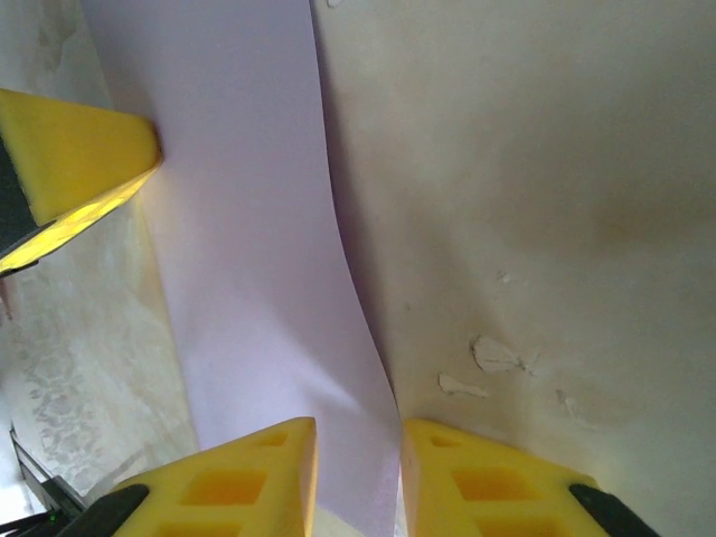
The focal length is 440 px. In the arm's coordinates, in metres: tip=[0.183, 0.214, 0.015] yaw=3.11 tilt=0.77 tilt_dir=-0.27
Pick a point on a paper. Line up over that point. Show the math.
Paper: pixel (274, 344)
Going straight down, the gripper lands at: (382, 424)
Error right in the image ≈ -0.037 m
Error up in the image ≈ 0.008 m
Image right, in the arm's axes = (cos(yaw), sin(yaw)) = (cos(3.11), sin(3.11)) = (-1.000, 0.032)
Image up, in the arm's axes = (-sin(yaw), cos(yaw)) = (-0.032, -1.000)
Move = error right · image right + error up · image up = -0.037 · (-1.000, 0.032) + 0.008 · (-0.032, -1.000) = (0.037, -0.009) m
New position = tip + move = (0.183, 0.214) + (0.037, -0.009) = (0.220, 0.205) m
Length of the move = √(0.037² + (-0.009)²) = 0.038 m
Already lined up (within 0.02 m)? 0.038 ≥ 0.02, so no
